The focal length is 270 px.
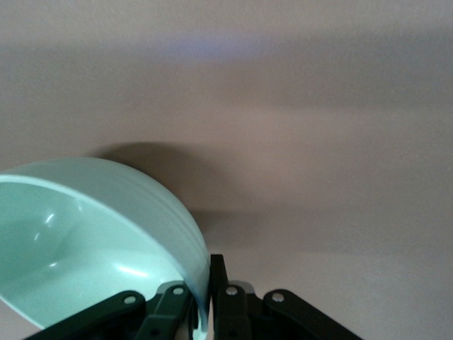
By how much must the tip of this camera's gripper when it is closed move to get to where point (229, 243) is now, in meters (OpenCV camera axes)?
(0.011, -0.010, 0.026)

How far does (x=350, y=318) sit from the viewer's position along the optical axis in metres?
0.218

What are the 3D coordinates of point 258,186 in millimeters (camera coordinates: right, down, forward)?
(18, 9, 165)

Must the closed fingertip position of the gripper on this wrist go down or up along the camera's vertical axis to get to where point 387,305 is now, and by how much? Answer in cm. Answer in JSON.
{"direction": "down", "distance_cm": 4.3}

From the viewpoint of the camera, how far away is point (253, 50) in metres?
0.129

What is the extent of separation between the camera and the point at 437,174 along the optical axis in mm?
150

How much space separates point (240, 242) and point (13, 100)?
0.528ft

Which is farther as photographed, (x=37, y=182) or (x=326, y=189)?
(x=326, y=189)

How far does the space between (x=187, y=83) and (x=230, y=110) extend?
1.02 inches

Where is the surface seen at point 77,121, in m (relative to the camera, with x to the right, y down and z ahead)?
(-0.086, -0.028, 0.156)

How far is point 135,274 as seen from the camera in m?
0.178

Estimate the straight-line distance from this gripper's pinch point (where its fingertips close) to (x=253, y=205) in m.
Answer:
0.047

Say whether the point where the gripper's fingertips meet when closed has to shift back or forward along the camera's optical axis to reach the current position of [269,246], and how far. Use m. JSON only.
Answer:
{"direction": "forward", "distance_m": 0.025}

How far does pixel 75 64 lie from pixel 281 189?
0.429 ft

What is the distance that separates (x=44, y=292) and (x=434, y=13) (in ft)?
0.804

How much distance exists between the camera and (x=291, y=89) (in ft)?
0.446

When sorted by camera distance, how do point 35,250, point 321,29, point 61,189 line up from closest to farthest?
point 61,189 < point 321,29 < point 35,250

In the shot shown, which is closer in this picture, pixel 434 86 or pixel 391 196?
pixel 434 86

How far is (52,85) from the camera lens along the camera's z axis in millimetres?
147

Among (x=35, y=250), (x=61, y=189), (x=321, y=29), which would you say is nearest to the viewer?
(x=61, y=189)

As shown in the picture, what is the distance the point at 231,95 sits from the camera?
140 mm

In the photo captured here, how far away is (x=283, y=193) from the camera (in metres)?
0.166

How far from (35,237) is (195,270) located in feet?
0.342

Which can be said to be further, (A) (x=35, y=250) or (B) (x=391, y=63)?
(A) (x=35, y=250)

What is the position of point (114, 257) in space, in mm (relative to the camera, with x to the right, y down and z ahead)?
(-74, 57, 177)

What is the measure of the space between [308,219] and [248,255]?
51 millimetres

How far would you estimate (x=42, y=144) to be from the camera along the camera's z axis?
16.6cm
